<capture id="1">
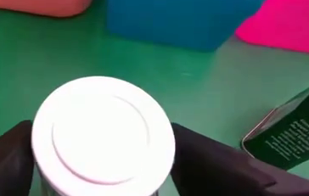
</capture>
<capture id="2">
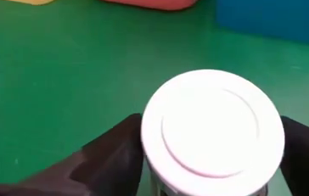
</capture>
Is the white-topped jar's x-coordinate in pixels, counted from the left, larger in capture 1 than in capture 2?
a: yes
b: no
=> b
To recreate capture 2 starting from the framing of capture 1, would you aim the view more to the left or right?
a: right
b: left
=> b
